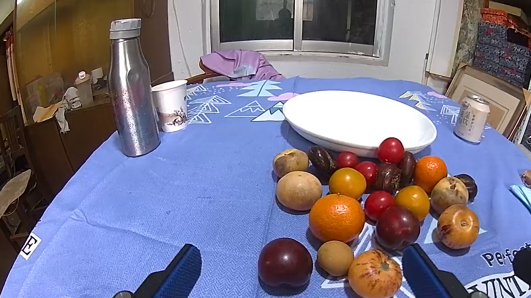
**Question:** Which of the steel bottle seen at column 131, row 91 or the small tan fruit seen at column 334, row 257 would a right-to-left scan of the image pass over first?
a: the small tan fruit b: the steel bottle
**Answer:** a

**Question:** Suppose the robot spins its wrist half a turn around the camera's viewing axis. Would the steel bottle seen at column 131, row 91 then appear left or right of the dark plum?
a: right b: left
**Answer:** a

**Question:** Printing this photo line by line beginning at the top, would the steel bottle seen at column 131, row 91 start printing later than the small tan fruit seen at column 334, row 257?
a: no b: yes
**Answer:** a

**Question:** In a nearest-first ordering of the steel bottle seen at column 131, row 91 and the dark plum by distance from the camera, would placing the dark plum second be correct or wrong?
a: correct b: wrong
**Answer:** b

